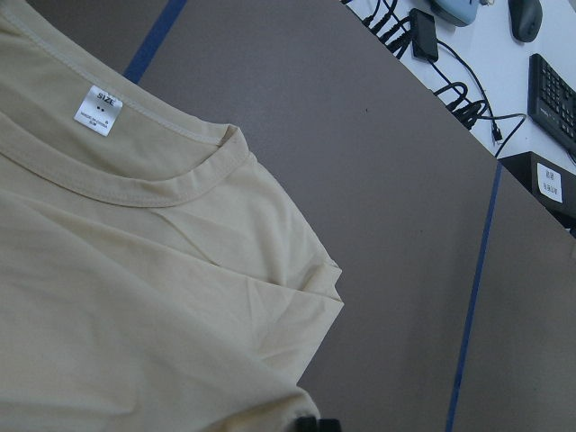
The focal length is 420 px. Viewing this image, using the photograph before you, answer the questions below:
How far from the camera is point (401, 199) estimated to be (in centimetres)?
40.9

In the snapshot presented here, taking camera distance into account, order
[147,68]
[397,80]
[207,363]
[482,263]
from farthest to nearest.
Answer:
1. [482,263]
2. [397,80]
3. [147,68]
4. [207,363]

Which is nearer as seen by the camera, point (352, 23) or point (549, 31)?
point (352, 23)

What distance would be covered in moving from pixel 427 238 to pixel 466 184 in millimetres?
99

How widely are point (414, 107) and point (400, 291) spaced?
19.1 cm

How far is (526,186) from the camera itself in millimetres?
646

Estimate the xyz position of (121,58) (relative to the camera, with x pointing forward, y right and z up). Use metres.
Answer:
(0.271, -0.108, 0.104)

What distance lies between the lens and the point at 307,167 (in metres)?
0.35

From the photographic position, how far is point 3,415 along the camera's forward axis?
192 mm

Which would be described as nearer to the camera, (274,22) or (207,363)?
(207,363)

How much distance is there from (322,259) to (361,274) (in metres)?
0.05

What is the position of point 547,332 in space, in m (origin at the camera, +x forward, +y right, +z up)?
(0.537, 0.334, -0.147)

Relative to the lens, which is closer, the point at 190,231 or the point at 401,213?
the point at 190,231

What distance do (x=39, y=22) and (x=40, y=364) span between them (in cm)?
19.4

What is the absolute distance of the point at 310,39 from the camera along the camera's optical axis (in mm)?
366

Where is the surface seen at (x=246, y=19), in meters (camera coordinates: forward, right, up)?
(0.331, -0.033, 0.158)

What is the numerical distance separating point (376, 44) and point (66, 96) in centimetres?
29.4

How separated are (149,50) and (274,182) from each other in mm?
125

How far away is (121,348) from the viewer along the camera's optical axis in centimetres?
20.8

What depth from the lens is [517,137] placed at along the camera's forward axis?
75.8cm

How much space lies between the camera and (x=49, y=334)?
207 mm

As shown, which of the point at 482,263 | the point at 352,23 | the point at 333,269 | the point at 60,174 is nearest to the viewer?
the point at 60,174

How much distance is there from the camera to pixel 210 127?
0.30m
